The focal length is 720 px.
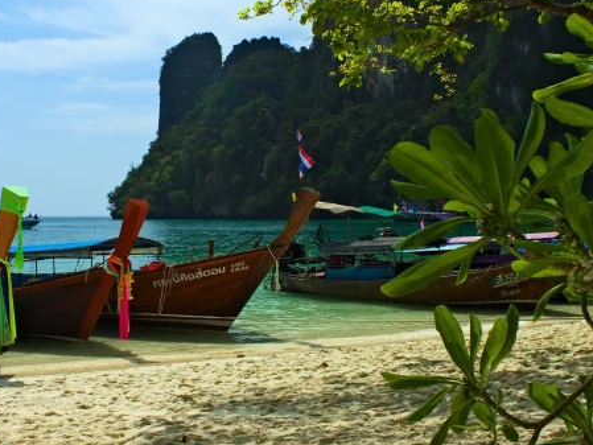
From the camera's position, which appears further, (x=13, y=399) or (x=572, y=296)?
(x=13, y=399)

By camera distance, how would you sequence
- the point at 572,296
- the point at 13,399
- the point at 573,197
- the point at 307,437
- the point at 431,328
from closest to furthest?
the point at 573,197 → the point at 572,296 → the point at 307,437 → the point at 13,399 → the point at 431,328

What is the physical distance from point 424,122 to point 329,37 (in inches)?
2417

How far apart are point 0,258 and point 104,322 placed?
181 inches

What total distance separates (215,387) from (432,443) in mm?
4571

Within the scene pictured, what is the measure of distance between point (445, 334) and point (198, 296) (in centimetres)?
1068

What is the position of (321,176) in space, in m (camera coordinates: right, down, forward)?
(2.35, -4.49, 70.65)

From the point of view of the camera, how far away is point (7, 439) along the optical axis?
4.00m

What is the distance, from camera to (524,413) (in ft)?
13.9

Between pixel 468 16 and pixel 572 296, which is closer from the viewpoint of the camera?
pixel 572 296

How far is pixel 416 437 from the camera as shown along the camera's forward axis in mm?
3722

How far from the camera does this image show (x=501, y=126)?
2.13ft

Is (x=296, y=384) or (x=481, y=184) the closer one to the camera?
(x=481, y=184)

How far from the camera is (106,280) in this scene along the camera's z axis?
9.45 m

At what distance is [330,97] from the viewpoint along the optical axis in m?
78.3

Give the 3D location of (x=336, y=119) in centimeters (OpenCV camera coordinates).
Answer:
(391, -1039, 7347)

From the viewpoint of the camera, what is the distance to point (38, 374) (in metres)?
7.38

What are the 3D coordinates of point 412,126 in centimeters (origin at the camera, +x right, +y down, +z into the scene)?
(1056, -887, 6770)

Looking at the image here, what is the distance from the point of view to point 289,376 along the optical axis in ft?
18.6

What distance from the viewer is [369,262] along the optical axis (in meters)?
18.8

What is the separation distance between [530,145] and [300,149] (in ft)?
55.7

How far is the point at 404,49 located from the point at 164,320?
690 cm

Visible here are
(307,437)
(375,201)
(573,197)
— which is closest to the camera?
(573,197)
